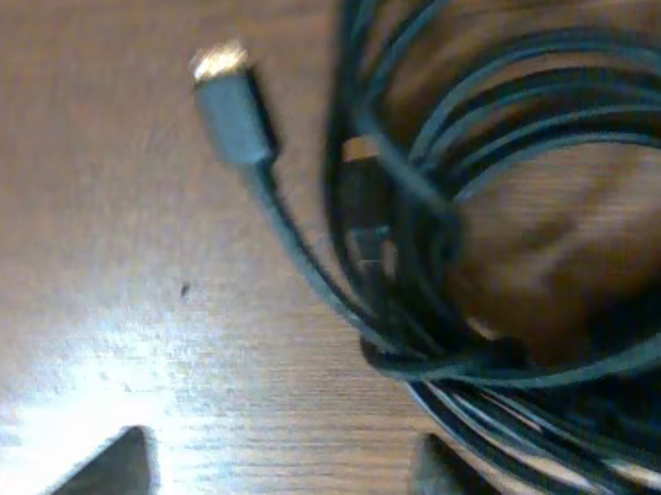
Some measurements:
How far is the spot at pixel <440, 139> from me, looking through this camera in millimeters? A rough figure will do.
164 millimetres

which one is more distant the spot at pixel <399, 168> or the spot at pixel <293, 348>
the spot at pixel <293, 348>

How far is the spot at pixel <326, 399> from where the picture was taken in millimeters? A rough figure will do.
208 millimetres

